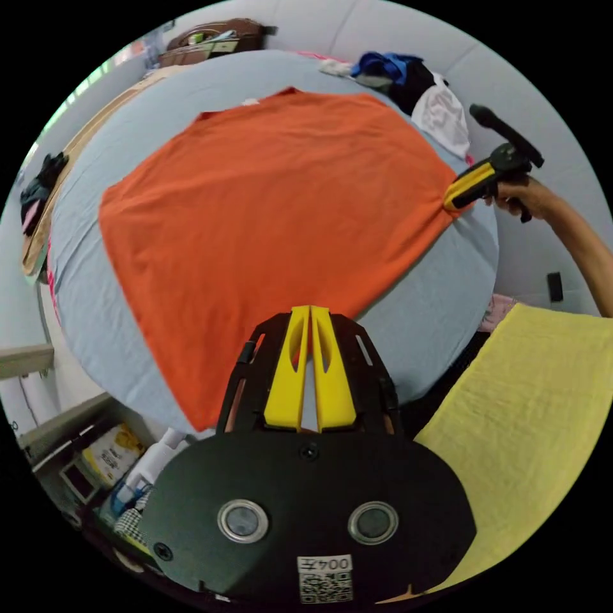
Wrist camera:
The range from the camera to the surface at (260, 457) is 0.044 m.
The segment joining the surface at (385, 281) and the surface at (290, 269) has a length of 0.147 m.
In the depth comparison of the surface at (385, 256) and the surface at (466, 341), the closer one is the surface at (385, 256).
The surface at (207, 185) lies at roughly 0.216 m from the camera.
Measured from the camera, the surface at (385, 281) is 0.264 m away.
